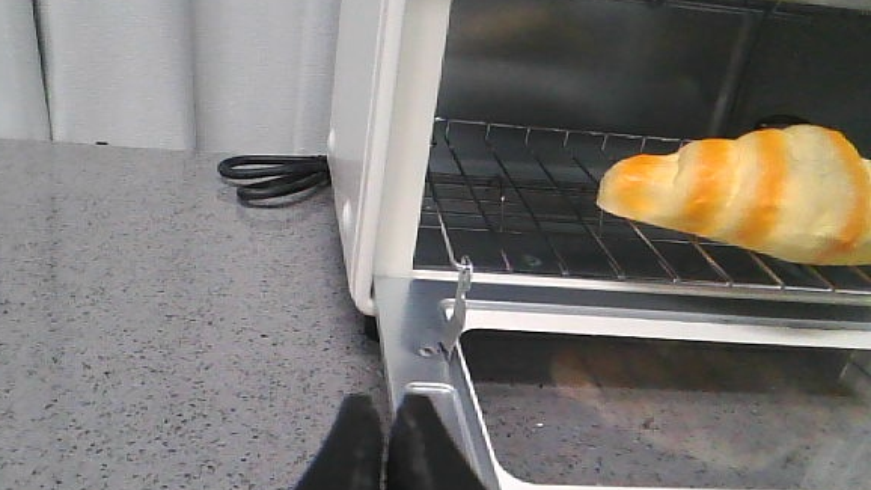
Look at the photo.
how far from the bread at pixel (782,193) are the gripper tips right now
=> 25.7 centimetres.
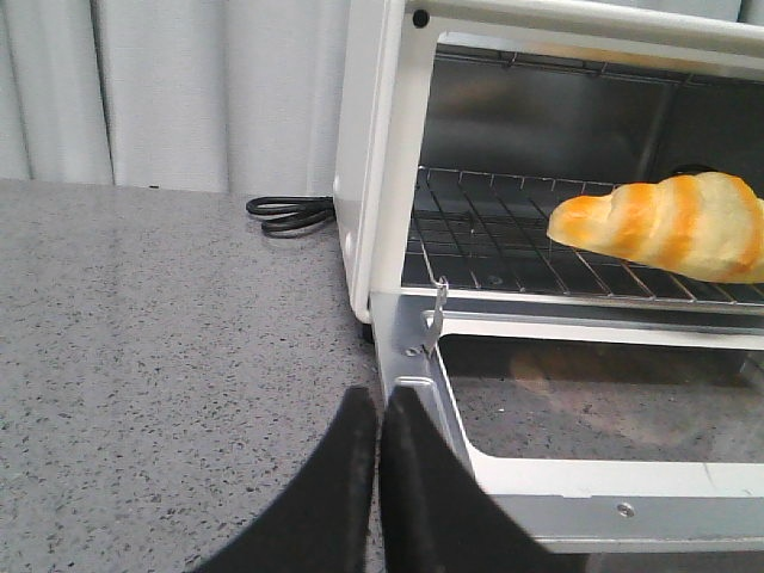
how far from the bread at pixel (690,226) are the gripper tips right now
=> 25.6 centimetres.
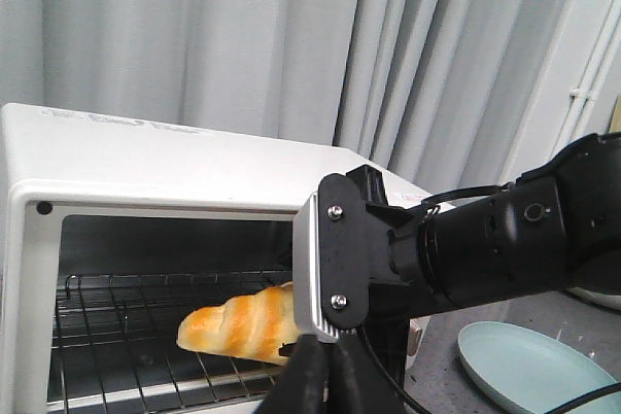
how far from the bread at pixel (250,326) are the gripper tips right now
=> 26.9 centimetres.
